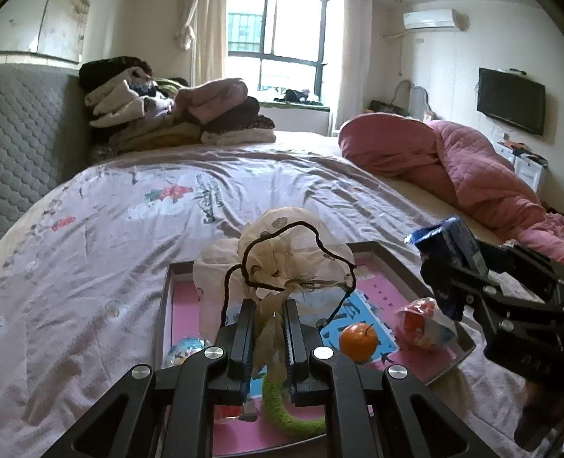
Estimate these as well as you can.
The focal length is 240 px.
Prompt: the pink quilt at (x=469, y=165) further from lens than the lilac printed sheet at (x=120, y=219)
(yes/no)
Response: Yes.

Prompt: I need to know if the red-and-white snack bag at (x=423, y=324) is closer than 30 cm to the camera. (yes/no)
Response: Yes.

Prompt: Please tell me the depth of the pink tray at (x=182, y=308) as seen from the camera. Use centimeters. Digits only.
Response: 24.5

Prompt: Which has the larger depth value, point (x=173, y=387) or point (x=230, y=311)?
Response: point (x=230, y=311)

Prompt: Is the distance from the camera to point (x=465, y=335) greater than the distance to point (x=125, y=79)? (yes/no)
Response: No.

